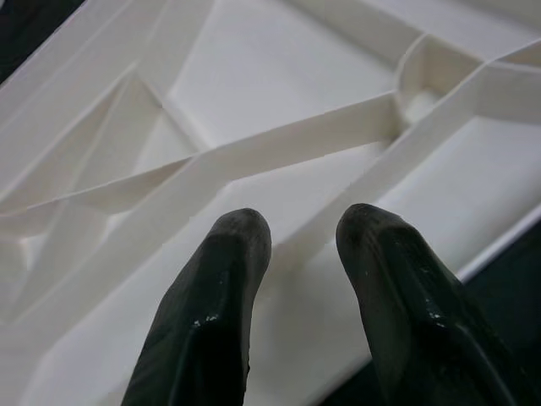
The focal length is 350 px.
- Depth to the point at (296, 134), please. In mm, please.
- approximately 144 mm
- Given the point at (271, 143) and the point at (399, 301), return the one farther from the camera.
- the point at (271, 143)
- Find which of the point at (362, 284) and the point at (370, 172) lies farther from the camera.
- the point at (370, 172)
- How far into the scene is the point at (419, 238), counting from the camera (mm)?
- approximately 71 mm
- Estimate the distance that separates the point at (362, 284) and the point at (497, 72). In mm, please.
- approximately 99 mm
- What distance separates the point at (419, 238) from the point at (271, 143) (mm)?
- approximately 90 mm
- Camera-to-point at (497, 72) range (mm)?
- approximately 124 mm
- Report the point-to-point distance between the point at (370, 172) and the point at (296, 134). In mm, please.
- approximately 35 mm
